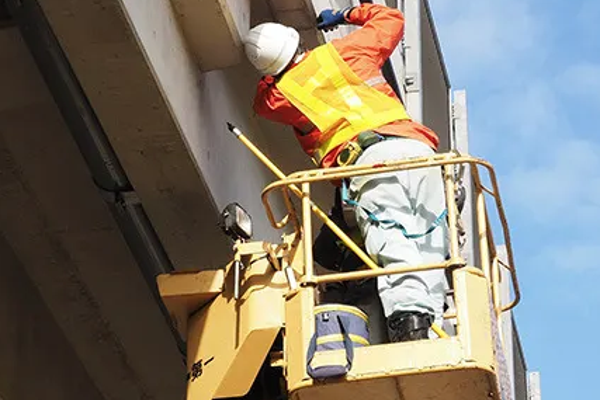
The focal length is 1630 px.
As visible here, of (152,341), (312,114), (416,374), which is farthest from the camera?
(152,341)

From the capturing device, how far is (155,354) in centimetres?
1147

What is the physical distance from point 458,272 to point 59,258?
3793mm

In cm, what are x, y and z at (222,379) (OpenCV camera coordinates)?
(-41, 96, 869)

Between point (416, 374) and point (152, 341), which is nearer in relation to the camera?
point (416, 374)

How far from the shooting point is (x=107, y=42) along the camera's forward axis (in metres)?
8.41

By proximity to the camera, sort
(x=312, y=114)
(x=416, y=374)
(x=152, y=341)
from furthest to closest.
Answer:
(x=152, y=341), (x=312, y=114), (x=416, y=374)

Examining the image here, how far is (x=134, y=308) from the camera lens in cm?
1110

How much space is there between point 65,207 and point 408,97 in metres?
4.12

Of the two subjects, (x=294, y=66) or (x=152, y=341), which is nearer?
(x=294, y=66)

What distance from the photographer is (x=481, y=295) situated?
8.07m

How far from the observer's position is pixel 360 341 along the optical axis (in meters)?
8.11

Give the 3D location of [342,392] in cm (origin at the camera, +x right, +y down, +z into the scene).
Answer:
(21, 96, 809)

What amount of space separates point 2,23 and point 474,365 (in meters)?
3.36

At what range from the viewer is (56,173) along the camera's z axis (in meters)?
10.5

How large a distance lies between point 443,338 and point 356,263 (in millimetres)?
1297

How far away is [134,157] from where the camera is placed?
29.8 feet

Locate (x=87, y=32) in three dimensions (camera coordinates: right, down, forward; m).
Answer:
(-1.09, -0.86, 8.35)

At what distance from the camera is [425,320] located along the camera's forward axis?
27.0 feet

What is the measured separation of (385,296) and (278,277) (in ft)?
2.36

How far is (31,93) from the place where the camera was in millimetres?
9494

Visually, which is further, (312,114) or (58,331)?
(58,331)

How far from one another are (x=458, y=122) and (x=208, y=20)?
24.8 feet
